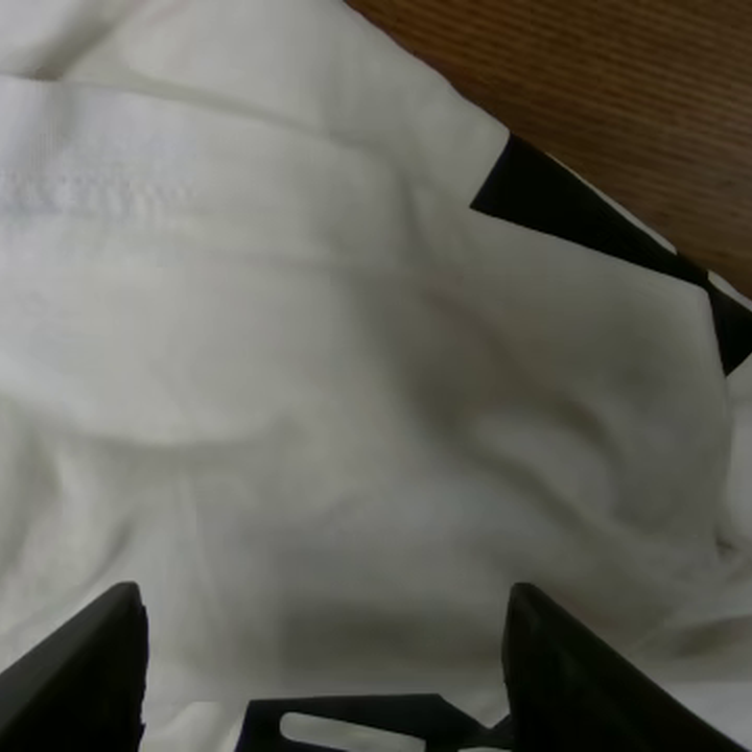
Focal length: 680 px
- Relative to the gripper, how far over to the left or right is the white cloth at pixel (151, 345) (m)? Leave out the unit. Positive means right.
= -0.037
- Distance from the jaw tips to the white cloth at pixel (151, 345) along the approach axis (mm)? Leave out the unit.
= 60
